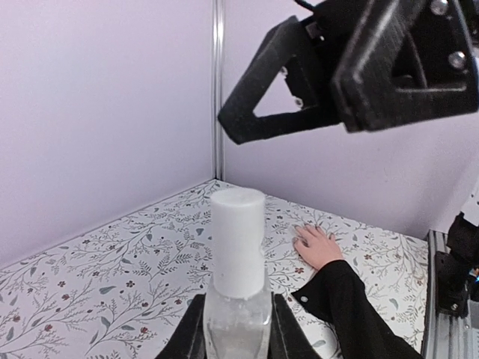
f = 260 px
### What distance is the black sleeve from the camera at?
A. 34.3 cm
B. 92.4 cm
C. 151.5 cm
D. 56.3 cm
A

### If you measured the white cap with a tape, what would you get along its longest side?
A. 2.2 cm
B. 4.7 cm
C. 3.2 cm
C

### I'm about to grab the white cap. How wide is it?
1.3 cm

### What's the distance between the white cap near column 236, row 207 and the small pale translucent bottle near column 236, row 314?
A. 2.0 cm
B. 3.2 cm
B

